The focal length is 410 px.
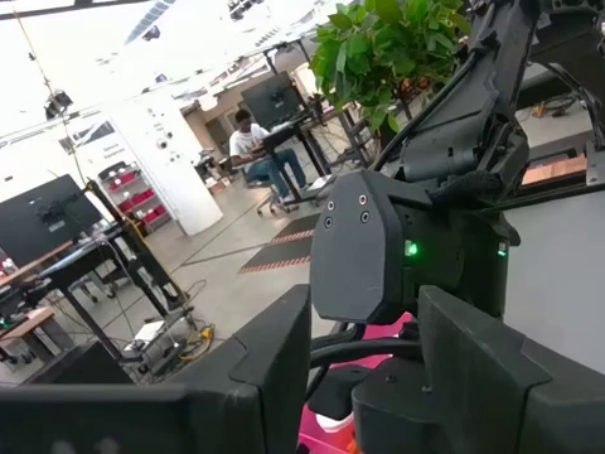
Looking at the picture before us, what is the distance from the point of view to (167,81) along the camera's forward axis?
515.8 cm

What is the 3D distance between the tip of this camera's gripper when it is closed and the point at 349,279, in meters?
0.086

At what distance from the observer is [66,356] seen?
2.294 metres

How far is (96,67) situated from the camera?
4.694 metres

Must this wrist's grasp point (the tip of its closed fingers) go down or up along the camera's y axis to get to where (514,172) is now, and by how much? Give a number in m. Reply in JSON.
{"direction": "up", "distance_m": 0.051}

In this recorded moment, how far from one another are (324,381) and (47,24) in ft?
16.575

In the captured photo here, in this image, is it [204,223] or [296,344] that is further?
[204,223]

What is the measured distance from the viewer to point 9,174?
442.2cm

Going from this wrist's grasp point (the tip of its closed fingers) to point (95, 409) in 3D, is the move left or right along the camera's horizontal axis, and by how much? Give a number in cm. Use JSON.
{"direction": "left", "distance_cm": 3.5}

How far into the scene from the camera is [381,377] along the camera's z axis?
21.6 cm

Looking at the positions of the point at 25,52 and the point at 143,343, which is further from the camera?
the point at 25,52

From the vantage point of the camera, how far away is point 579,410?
4.5 centimetres

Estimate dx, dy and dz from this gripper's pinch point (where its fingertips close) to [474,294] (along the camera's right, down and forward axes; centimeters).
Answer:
(7.8, 1.7, 11.1)

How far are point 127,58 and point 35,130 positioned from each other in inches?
50.05

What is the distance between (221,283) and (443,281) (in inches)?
147.96

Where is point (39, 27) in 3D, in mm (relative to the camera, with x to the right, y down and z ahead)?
(-2551, -1946, 4127)

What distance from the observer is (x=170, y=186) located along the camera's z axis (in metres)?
5.173

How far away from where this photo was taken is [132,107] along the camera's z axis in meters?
4.910

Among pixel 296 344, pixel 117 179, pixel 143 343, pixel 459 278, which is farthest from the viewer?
pixel 117 179

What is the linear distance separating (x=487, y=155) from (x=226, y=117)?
18.781 feet

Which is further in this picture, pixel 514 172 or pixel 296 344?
pixel 514 172

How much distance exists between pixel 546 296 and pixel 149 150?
512.4cm

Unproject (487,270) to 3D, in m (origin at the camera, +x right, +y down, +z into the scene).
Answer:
(0.104, 0.025, 0.224)

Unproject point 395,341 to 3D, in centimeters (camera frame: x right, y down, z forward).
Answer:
(5.3, 6.5, 23.0)

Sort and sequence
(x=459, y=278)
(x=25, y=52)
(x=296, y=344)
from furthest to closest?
(x=25, y=52)
(x=459, y=278)
(x=296, y=344)

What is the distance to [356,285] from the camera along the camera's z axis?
0.190 m

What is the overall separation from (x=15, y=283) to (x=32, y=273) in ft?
0.397
